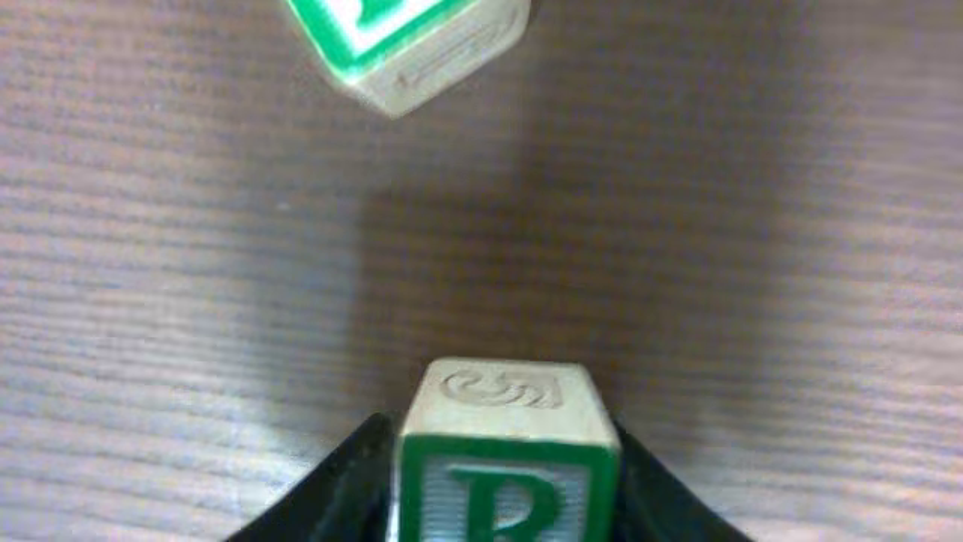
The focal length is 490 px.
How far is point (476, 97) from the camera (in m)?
0.088
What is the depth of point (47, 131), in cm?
9.2
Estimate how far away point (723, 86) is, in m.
0.087
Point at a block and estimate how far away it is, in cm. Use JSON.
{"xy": [506, 452], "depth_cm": 6.6}
